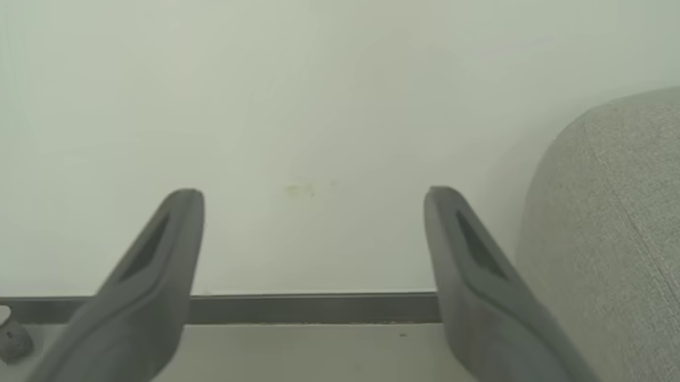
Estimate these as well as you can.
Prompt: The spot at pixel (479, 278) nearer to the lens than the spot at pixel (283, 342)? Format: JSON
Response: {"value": true}

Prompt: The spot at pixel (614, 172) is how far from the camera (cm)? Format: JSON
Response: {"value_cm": 38.4}

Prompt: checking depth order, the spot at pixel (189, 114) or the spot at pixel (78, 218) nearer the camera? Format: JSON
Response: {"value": "spot at pixel (189, 114)"}

